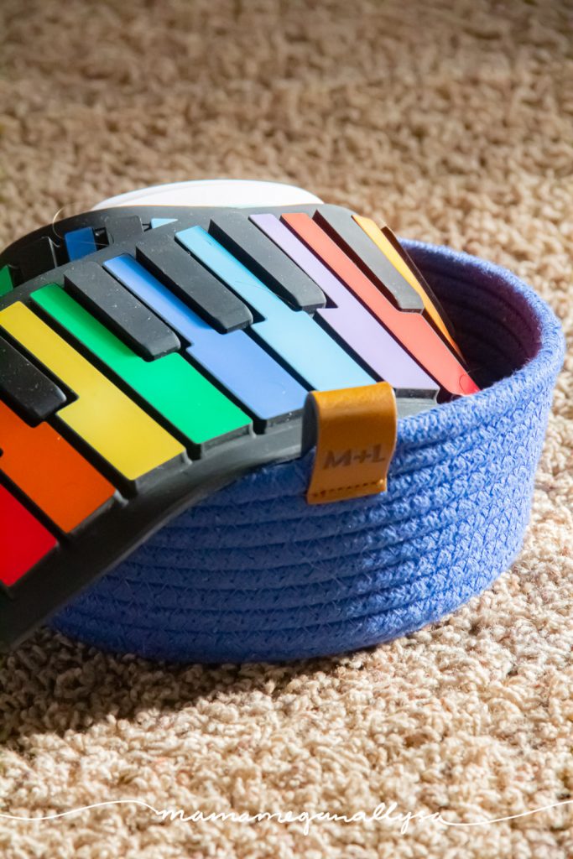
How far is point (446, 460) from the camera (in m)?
0.986
